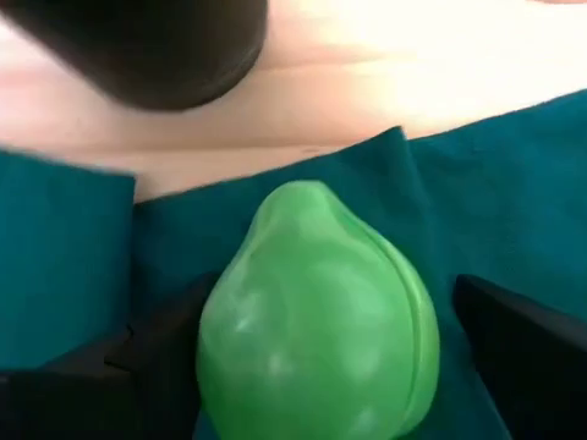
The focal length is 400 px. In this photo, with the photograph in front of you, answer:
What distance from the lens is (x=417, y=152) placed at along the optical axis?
11.8 centimetres

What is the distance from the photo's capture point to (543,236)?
0.109 metres

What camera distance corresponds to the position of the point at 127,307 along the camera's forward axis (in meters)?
0.108

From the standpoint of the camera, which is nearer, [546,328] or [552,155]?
[546,328]

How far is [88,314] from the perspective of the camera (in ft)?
0.349

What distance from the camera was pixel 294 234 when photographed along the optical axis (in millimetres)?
80

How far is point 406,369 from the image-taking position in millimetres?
72

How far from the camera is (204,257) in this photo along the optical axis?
110 millimetres

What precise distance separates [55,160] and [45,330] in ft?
0.172

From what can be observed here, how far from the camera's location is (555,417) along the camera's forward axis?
72mm

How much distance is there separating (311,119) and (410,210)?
0.138 ft

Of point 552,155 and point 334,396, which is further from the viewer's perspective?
point 552,155

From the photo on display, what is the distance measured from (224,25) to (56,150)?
70 mm

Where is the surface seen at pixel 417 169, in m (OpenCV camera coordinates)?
(0.036, -0.015, 0.116)

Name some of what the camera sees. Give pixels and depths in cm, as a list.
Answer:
- green ball (318, 330): 6.9 cm

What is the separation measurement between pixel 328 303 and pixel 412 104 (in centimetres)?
8.1

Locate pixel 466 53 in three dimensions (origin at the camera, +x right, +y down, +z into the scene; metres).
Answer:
(0.056, -0.054, 0.128)

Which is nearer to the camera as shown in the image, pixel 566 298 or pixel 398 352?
pixel 398 352
